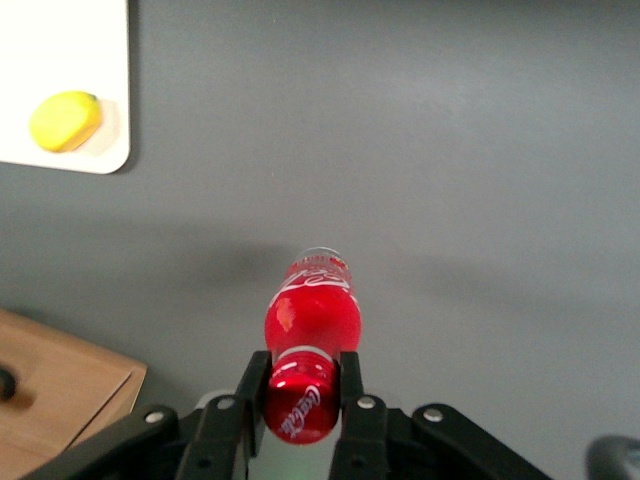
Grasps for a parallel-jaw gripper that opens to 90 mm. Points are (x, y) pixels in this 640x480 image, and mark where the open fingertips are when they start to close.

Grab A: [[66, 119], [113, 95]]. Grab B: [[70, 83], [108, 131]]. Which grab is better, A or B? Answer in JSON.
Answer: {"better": "B", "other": "finger_hits_object"}

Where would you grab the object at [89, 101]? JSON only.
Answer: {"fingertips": [[48, 94], [97, 144]]}

